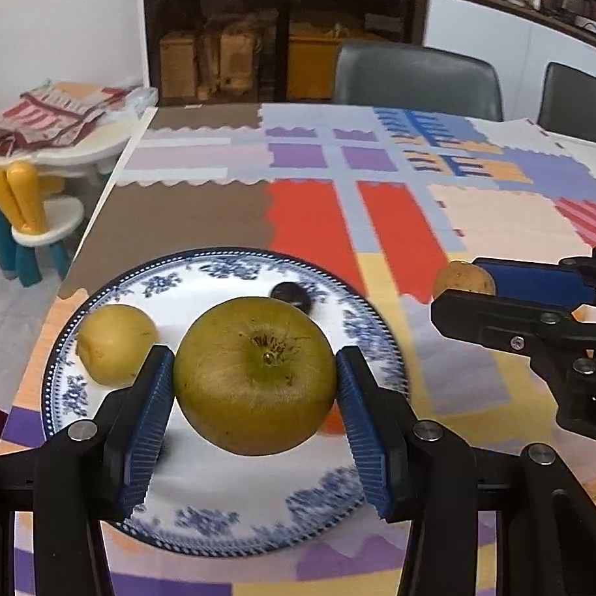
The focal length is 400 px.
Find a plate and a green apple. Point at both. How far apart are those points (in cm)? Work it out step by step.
Plate: pixel (233, 520), depth ≈ 16.0 cm
Green apple: pixel (255, 375), depth ≈ 10.3 cm
Difference in the image plane ≈ 9.5 cm
Depth difference = 16.0 − 10.3 = 5.7 cm
Straight-line distance = √(difference in the image plane² + depth difference²) = √(9.5² + 5.7²) = 11.1 cm
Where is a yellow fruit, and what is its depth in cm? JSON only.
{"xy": [115, 345], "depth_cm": 20.3}
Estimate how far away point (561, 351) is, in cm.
9.0
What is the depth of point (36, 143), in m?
1.050
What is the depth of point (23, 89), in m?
1.419
